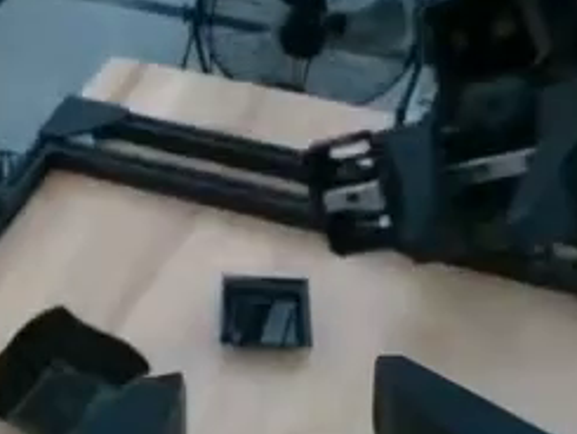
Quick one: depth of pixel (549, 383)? 52.8 centimetres.
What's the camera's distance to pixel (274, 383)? 50.4 centimetres.
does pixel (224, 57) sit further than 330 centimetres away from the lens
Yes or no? No.
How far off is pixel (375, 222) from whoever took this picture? 37.1 centimetres.
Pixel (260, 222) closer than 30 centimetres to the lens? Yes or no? No.
